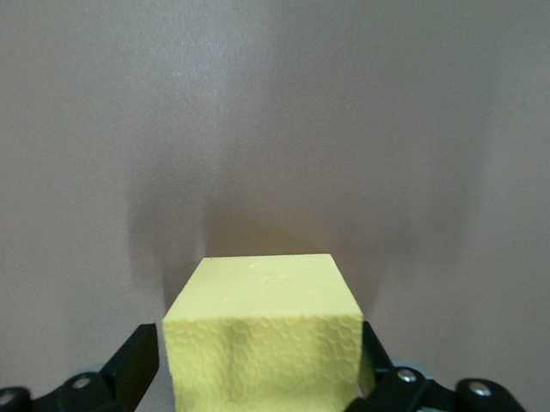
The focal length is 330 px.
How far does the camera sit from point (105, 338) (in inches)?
6.43

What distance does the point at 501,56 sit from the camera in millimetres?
144

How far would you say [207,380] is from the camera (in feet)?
0.33

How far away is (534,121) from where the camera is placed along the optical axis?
0.15m

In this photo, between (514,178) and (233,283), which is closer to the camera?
(233,283)

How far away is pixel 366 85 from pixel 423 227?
2.79 inches

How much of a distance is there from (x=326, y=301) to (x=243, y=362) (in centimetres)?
3.1

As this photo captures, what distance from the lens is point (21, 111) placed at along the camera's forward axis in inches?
5.73

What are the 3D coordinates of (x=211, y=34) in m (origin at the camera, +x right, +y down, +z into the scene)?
(-0.028, -0.074, 0.141)

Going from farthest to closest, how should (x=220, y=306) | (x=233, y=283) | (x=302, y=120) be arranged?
(x=302, y=120) > (x=233, y=283) > (x=220, y=306)

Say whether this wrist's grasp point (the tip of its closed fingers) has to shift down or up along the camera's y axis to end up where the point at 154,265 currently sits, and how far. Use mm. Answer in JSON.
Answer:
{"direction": "up", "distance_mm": 32}

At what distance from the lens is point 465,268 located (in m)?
0.16

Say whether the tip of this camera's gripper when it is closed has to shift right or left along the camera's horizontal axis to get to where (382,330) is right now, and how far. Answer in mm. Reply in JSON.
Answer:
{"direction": "right", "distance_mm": 63}

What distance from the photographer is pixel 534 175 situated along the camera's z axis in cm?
15.3

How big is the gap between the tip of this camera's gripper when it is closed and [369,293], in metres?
0.06

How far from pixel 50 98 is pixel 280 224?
11.6 centimetres

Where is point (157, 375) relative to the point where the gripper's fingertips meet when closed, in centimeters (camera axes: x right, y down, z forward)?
(-4.9, 2.5, 0.3)

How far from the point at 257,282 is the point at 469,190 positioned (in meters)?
0.11

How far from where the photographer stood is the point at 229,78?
144 millimetres

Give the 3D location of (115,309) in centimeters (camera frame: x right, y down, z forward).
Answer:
(-7.9, 5.0, 16.1)

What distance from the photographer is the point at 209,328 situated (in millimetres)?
97

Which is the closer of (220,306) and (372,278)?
(220,306)

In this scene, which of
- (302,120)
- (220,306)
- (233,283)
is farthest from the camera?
(302,120)

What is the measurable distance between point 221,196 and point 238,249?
0.03 metres

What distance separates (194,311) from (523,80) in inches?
6.58

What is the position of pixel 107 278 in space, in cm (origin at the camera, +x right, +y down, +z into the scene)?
(-8.1, 3.4, 15.8)

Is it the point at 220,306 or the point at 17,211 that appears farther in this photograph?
the point at 17,211
